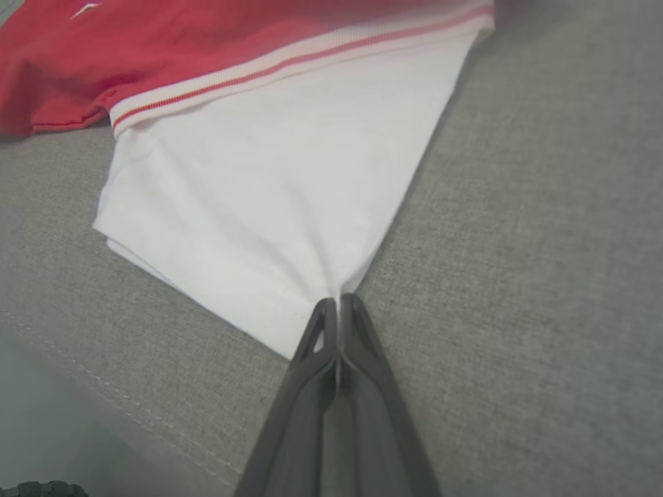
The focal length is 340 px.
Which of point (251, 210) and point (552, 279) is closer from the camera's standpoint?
point (552, 279)

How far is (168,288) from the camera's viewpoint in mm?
125

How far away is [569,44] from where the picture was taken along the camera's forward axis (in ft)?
0.364

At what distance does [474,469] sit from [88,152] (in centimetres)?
21.3

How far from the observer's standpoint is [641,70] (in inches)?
3.91

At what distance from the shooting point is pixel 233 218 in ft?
0.401

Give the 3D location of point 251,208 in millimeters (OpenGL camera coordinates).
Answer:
(-29, 14, -122)

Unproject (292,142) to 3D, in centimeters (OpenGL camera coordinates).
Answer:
(-1.5, 3.8, -12.7)

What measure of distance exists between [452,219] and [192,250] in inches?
3.50

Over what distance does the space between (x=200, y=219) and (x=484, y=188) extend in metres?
0.097

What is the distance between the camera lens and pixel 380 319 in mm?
92

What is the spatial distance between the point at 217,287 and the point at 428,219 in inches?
2.81

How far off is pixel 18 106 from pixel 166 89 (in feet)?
0.368

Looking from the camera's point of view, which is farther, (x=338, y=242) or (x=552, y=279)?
(x=338, y=242)

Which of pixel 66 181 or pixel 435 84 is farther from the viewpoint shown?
pixel 66 181

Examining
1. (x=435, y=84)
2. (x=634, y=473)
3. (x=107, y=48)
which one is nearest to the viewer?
(x=634, y=473)

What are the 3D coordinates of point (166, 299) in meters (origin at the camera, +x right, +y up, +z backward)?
(-0.060, -0.019, -0.123)

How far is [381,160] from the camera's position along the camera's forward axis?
11.3 cm

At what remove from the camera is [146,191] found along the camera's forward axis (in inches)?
5.52

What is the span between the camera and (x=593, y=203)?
0.085 m

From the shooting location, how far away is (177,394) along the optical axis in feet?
0.342

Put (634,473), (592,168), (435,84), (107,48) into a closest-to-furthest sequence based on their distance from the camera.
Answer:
(634,473), (592,168), (435,84), (107,48)
